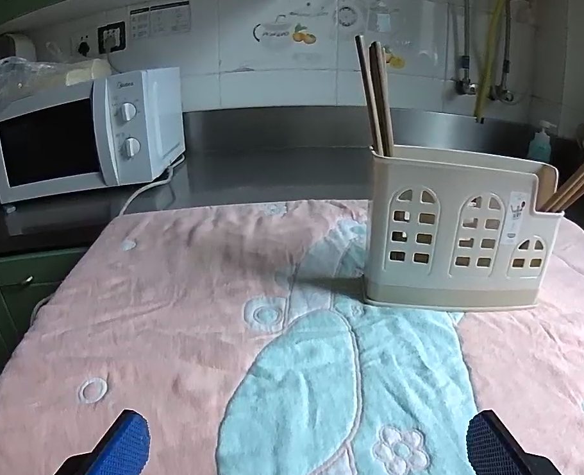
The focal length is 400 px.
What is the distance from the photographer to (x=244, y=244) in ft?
1.626

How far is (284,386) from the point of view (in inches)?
10.89

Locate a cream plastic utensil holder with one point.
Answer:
(462,234)

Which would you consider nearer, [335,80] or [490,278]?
[490,278]

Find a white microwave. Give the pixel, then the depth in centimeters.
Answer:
[81, 135], 74.4 centimeters

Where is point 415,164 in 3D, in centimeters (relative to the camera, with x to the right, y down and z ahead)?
(9.9, -6.2, 31.1)

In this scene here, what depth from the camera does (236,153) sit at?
1063 mm

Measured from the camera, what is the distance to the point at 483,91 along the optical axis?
1.077m

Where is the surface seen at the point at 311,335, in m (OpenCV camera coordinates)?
(0.016, 0.083, 0.332)

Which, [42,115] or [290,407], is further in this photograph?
[42,115]

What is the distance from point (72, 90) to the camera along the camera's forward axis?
70.5 centimetres

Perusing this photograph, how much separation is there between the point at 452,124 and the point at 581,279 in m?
0.825

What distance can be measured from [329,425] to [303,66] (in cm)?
102.5

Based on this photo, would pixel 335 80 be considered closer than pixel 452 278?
No

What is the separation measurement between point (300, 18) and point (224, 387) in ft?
3.388

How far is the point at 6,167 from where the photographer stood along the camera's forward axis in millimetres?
761

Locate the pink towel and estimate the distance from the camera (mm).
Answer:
[177,337], 330 mm

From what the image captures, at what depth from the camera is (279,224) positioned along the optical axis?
1.817 feet

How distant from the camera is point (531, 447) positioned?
0.686 feet

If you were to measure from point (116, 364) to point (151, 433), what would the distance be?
8.5 centimetres
